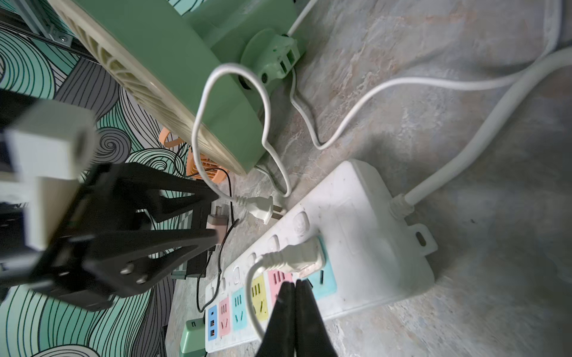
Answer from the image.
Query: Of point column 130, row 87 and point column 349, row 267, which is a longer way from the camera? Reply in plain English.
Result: Point column 130, row 87 is deeper.
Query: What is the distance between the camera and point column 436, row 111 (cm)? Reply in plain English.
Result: Its depth is about 12.3 cm.
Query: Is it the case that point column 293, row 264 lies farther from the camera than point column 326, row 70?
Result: nope
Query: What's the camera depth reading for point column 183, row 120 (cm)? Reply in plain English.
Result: 16.2 cm or so.
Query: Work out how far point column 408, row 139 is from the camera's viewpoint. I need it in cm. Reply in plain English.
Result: Maybe 13.4 cm.
